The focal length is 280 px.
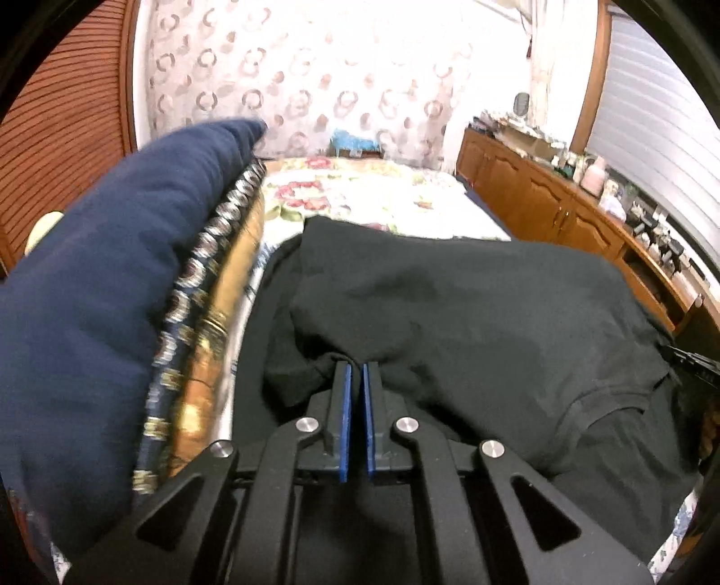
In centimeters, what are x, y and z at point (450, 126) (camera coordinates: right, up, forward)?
(69.0, 131.0, 171.3)

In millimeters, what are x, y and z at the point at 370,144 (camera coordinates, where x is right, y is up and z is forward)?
(75, 1030, 1638)

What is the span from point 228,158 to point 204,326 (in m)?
0.103

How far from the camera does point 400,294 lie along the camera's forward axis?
189mm

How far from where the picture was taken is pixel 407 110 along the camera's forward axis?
156.4 cm

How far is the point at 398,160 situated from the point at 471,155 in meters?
0.571

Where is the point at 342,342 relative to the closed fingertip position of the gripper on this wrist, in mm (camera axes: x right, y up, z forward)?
(-8, 13, 9)

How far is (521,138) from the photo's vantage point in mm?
1255

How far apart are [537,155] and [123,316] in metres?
1.827

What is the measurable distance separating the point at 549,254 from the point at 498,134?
1752 mm

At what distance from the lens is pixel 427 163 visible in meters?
1.866

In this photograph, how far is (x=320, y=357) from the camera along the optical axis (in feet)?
0.448

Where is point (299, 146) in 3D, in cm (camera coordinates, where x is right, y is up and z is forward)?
(-40.3, 103.4, 163.8)

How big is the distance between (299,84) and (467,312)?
184.0 cm

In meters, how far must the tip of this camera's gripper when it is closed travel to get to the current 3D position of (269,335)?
0.060

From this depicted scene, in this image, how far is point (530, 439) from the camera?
129 millimetres

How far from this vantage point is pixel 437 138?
173.6 cm

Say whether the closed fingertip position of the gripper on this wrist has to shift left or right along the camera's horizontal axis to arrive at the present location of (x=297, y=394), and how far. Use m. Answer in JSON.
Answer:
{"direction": "left", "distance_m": 0.030}

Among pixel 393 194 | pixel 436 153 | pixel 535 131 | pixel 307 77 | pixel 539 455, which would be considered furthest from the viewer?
pixel 436 153

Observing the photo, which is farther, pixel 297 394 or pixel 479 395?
pixel 479 395

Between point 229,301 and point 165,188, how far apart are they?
2.71 inches

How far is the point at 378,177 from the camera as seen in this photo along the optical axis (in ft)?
3.682

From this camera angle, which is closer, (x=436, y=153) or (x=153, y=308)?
(x=153, y=308)

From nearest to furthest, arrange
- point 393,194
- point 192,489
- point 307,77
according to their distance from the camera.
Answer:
point 192,489
point 393,194
point 307,77

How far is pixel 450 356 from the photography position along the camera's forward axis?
163mm

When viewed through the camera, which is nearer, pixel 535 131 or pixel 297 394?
pixel 297 394

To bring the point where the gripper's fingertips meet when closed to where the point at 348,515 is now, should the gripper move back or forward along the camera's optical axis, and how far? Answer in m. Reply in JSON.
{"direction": "back", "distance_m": 0.030}
